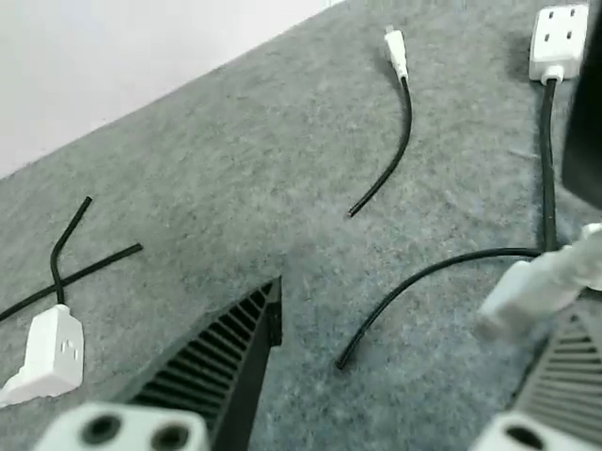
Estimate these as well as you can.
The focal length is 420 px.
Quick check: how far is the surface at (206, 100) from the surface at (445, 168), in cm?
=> 24 cm
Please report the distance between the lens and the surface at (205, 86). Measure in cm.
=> 41 cm
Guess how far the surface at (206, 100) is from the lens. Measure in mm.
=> 400 mm
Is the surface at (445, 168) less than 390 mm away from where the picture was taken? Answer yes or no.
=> yes
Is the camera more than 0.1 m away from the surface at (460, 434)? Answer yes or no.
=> yes
